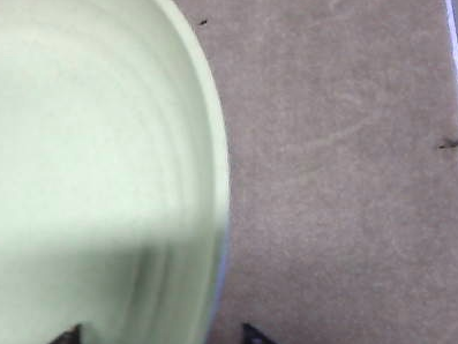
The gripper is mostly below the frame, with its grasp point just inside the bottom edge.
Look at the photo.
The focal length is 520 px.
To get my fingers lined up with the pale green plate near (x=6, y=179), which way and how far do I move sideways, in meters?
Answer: 0.046 m to the left.
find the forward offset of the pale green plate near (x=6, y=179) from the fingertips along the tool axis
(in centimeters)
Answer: Approx. 3.9 cm.
